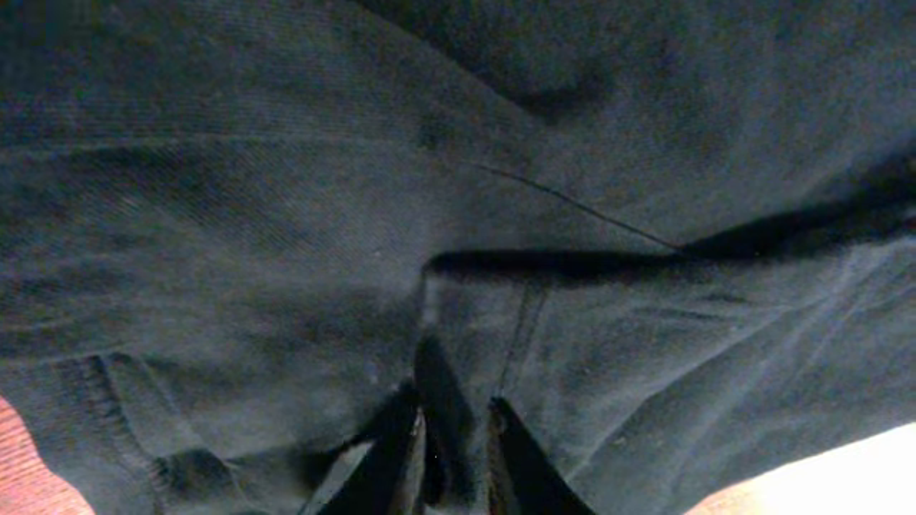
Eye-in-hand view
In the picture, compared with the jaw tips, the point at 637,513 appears lower.
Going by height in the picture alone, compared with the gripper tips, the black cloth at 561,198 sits higher.
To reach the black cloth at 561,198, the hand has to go right.
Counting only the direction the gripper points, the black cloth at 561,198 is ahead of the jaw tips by 1.5 centimetres.
